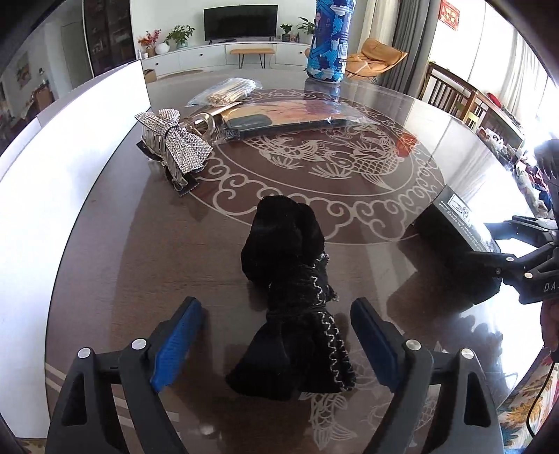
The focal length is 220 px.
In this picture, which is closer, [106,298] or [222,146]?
[106,298]

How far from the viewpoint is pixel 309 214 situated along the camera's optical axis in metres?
0.109

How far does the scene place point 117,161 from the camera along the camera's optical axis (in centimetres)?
20.0

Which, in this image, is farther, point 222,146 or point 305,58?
point 305,58

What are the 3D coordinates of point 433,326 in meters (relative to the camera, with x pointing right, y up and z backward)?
(0.120, -0.062, -0.119)

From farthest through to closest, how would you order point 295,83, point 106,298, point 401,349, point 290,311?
point 295,83 → point 106,298 → point 290,311 → point 401,349

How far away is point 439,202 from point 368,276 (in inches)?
3.73

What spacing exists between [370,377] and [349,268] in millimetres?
76

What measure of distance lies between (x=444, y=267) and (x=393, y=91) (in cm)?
58.5

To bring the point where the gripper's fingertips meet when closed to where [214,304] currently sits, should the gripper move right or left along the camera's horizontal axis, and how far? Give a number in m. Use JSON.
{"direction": "left", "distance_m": 0.036}

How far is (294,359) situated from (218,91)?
1.042ft

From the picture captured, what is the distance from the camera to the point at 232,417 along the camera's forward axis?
89mm

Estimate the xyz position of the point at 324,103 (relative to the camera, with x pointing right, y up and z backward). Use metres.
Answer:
(0.075, 0.205, -0.265)

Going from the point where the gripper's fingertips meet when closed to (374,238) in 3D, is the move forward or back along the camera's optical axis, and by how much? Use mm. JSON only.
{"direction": "forward", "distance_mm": 27}

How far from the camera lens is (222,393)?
9.7 centimetres

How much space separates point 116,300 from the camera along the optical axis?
0.118 m

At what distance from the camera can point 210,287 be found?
0.130 meters

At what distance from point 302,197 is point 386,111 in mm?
327

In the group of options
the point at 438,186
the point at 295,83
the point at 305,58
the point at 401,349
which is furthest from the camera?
the point at 305,58

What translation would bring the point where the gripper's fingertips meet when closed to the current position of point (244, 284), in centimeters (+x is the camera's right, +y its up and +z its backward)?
(-1.8, 0.8, -0.2)

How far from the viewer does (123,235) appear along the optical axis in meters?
0.146

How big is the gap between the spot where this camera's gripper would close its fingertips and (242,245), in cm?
4.2

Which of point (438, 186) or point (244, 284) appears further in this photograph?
point (438, 186)

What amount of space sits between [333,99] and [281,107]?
140 mm

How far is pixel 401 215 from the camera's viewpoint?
6.78 inches

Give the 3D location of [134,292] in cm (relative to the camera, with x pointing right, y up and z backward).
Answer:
(-9.6, -3.4, -12.3)

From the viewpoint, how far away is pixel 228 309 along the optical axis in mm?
123
